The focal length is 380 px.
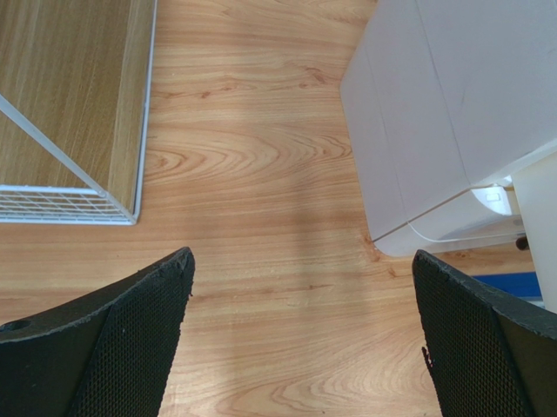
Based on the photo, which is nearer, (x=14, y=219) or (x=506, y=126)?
(x=506, y=126)

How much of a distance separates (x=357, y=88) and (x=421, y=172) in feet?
0.430

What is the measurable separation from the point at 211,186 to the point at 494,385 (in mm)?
285

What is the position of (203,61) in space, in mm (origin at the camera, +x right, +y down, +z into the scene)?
(-73, -144, 372)

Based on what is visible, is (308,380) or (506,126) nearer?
(506,126)

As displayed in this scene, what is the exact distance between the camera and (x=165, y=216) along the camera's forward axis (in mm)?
326

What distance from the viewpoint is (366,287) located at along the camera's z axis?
0.328 meters

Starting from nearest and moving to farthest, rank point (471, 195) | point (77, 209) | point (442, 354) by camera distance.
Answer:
point (442, 354)
point (471, 195)
point (77, 209)

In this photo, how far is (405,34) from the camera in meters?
0.246

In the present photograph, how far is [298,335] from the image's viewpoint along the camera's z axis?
31.0 centimetres

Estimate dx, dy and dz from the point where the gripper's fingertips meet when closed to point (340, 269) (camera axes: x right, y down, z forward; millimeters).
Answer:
(46, 35, 181)

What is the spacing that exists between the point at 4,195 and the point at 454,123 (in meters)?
0.281

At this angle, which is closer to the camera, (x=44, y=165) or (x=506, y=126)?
(x=506, y=126)

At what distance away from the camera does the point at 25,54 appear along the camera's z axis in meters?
0.339

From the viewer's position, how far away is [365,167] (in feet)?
1.101

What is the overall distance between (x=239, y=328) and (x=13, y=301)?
0.171 m

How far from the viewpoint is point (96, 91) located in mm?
336

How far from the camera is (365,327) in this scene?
1.043ft

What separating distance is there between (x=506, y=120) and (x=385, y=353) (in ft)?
0.729

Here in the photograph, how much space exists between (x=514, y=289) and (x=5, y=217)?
0.443m

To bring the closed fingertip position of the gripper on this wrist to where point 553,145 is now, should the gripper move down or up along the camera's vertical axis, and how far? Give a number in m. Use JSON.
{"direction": "up", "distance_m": 0.046}

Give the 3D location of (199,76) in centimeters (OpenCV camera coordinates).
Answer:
(-7.5, -12.7, 36.7)

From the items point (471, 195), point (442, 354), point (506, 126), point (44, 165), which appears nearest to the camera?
point (442, 354)

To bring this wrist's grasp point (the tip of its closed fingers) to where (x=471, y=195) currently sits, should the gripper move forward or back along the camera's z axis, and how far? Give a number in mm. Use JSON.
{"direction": "forward", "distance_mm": 48}

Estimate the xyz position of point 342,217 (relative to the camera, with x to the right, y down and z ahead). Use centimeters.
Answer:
(5.9, 0.9, 34.4)

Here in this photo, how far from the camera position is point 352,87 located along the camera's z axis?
35.0 centimetres

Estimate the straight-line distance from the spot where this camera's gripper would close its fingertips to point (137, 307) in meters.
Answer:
0.067
